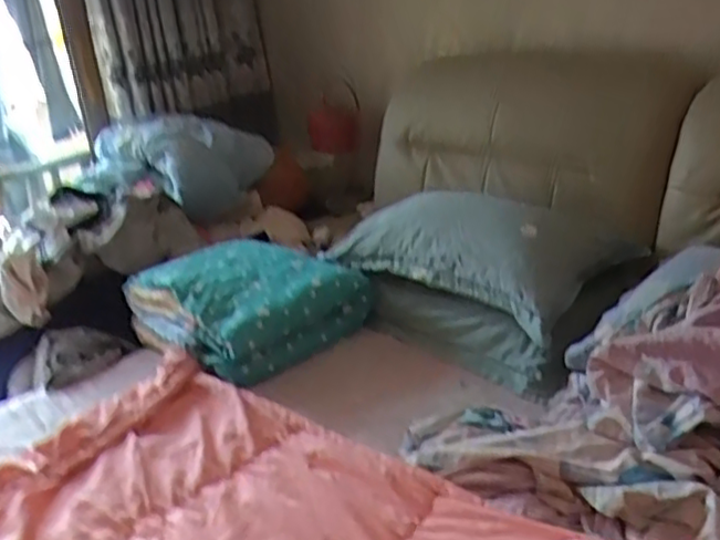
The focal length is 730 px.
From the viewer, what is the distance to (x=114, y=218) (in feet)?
6.418

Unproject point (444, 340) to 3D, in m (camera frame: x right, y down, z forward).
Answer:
(0.187, 0.156, 1.619)

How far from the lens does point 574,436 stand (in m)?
1.194

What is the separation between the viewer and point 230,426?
4.373 ft

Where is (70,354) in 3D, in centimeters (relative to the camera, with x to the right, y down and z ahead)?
(-65.9, 19.3, 172.2)

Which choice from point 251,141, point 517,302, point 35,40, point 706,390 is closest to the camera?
point 706,390

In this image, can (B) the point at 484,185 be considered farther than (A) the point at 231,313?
Yes

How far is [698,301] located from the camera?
44.30 inches

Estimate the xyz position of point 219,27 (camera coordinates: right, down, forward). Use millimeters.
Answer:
(-506, -878, 2695)

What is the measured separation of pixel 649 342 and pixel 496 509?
0.351m

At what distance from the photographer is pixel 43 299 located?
6.055 ft

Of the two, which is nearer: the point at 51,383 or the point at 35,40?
the point at 51,383

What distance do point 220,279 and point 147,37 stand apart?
1213 millimetres

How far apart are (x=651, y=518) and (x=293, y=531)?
523 millimetres

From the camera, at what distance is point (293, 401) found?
1.548m

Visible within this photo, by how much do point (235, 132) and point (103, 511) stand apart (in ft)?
4.648

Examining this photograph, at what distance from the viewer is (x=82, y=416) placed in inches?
53.88

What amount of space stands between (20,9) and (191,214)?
3.467 ft

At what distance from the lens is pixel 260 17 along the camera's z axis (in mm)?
2746

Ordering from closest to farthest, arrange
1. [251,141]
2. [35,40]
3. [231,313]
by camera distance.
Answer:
[231,313] → [251,141] → [35,40]

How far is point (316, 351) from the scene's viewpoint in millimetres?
1631

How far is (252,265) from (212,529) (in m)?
0.719

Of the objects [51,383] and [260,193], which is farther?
[260,193]
